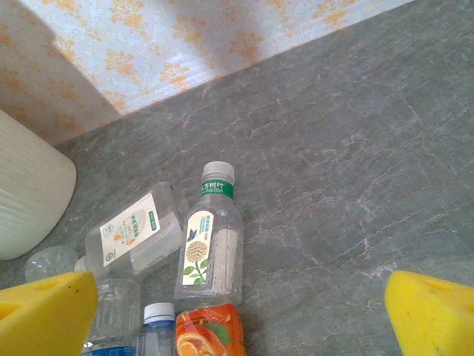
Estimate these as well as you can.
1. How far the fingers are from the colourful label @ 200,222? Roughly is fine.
~22 centimeters
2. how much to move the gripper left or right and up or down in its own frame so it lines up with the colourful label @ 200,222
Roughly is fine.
left: 4 centimeters, then down: 11 centimeters
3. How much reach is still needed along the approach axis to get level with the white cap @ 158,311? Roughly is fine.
~14 centimeters
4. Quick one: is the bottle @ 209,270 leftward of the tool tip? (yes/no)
yes
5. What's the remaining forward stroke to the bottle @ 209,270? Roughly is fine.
~14 centimeters
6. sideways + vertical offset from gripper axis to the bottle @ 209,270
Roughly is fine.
left: 3 centimeters, then down: 13 centimeters
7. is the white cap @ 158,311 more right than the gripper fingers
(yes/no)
no
